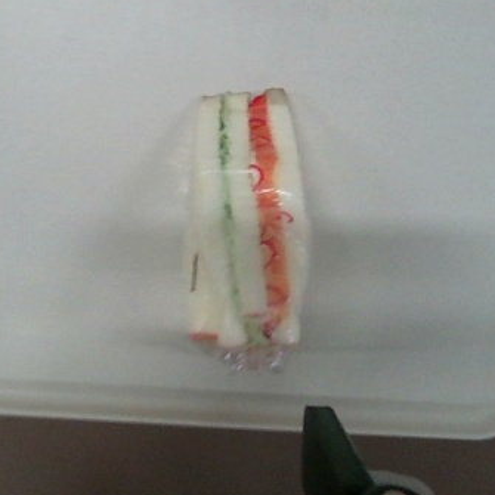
what's the in-plane offset to the tray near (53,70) from the tool tip's line
A rough figure will do. left by 6 cm, up by 11 cm
Would moving the gripper 10 cm in its pointing direction leave it still before the tray? True or false? true
